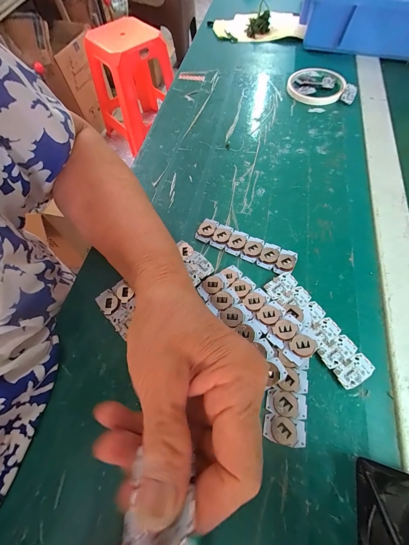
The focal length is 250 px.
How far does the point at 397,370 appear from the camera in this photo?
20.8 centimetres

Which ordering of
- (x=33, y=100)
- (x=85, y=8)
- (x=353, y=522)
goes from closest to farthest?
(x=353, y=522) → (x=33, y=100) → (x=85, y=8)

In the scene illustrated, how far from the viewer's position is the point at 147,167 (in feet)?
1.09

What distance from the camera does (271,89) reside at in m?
0.40

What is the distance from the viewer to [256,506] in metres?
0.17

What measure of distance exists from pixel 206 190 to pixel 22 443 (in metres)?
0.30

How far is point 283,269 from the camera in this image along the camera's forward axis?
0.818ft

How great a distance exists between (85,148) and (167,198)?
0.324 feet

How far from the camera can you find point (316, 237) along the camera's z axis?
0.27 metres

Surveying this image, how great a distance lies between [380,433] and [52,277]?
0.998ft

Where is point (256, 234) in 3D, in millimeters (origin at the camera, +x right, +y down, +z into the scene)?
(56, -42, 272)

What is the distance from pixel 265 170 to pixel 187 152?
111mm

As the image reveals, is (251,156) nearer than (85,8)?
Yes

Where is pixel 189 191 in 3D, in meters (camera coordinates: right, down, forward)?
(-0.018, -0.101, 0.310)

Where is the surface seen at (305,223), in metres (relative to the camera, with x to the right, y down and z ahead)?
(0.113, -0.055, 0.279)

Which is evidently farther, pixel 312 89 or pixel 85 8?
pixel 85 8

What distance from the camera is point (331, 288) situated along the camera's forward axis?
24.1 centimetres

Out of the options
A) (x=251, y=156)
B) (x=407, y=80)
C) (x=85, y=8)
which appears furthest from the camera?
(x=85, y=8)

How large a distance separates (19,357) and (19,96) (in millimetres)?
199

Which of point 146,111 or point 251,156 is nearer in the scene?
point 251,156

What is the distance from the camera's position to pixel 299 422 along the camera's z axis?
0.614 ft

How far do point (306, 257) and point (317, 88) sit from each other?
1.016 feet

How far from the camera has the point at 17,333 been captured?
0.20 m
